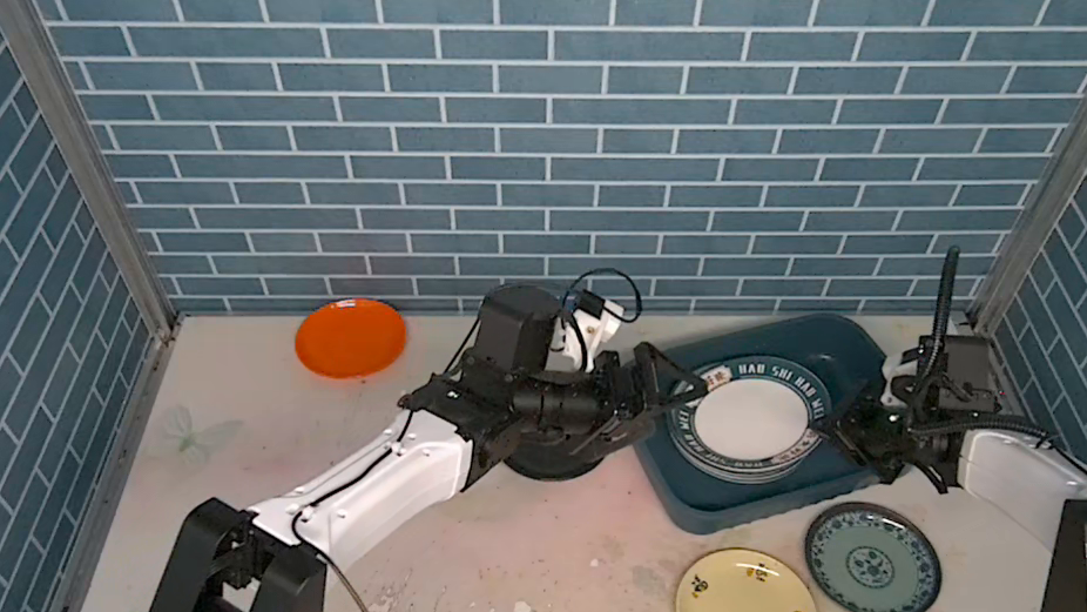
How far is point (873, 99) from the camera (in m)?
1.024
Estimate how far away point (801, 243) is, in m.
1.189
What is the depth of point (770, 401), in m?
1.092
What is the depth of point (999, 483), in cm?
66.9
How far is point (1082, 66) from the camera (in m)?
0.996
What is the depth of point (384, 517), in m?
0.588
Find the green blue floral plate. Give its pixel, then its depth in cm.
(878, 563), 99.0 cm
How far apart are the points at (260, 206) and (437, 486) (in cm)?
66.8
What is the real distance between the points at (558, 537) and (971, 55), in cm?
72.8
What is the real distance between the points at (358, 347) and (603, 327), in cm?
49.2
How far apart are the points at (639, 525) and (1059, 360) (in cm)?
60.0
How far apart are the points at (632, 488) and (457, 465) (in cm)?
45.1
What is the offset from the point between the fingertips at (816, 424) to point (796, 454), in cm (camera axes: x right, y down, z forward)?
-3.1, 3.2, -2.6
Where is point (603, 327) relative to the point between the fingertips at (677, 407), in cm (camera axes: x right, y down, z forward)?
-7.3, -7.6, -1.3
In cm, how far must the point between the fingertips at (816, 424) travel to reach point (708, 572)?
21.3
